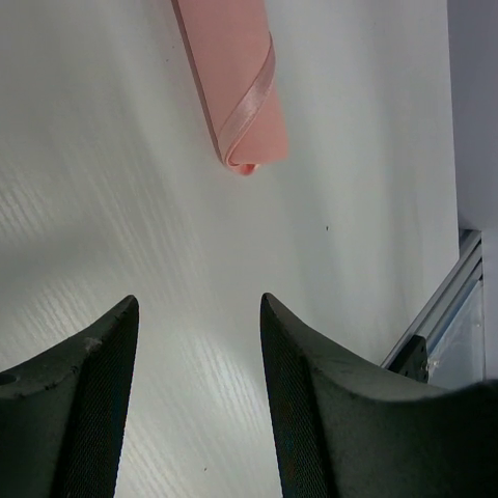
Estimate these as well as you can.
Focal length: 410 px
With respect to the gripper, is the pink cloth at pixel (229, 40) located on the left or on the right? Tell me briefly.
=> Should be right.
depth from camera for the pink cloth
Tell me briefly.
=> Roughly 182 mm.
